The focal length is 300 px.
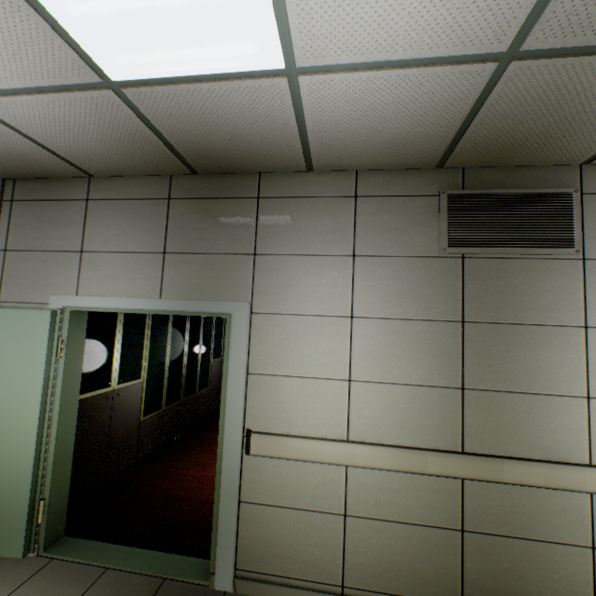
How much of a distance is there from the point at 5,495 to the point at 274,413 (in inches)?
92.9

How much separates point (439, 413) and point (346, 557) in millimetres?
1254

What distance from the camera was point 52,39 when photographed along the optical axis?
4.52 ft

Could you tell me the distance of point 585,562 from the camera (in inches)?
78.0

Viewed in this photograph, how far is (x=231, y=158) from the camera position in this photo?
2320 millimetres

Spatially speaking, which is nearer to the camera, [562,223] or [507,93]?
[507,93]

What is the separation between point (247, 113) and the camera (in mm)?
1804

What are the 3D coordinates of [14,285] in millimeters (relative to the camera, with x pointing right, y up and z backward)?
(-2648, 117, -2783)

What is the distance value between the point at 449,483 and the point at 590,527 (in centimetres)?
91

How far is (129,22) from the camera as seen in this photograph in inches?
50.4

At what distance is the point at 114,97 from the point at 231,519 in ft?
9.76

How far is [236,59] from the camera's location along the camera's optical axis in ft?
4.71

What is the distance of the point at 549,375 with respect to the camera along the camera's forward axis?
6.92 feet

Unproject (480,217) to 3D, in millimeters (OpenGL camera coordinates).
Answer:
(1372, 607, -2246)

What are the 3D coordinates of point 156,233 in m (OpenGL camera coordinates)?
(-1.25, 0.57, -2.63)

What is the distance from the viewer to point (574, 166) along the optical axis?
2.21 m

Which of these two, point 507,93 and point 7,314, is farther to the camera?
point 7,314

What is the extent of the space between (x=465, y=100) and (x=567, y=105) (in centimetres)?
56

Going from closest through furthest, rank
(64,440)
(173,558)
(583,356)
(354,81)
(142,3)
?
1. (142,3)
2. (354,81)
3. (583,356)
4. (173,558)
5. (64,440)

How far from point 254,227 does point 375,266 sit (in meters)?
1.05

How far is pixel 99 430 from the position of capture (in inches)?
132

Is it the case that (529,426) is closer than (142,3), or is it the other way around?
(142,3)

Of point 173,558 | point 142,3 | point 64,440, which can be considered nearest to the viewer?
point 142,3
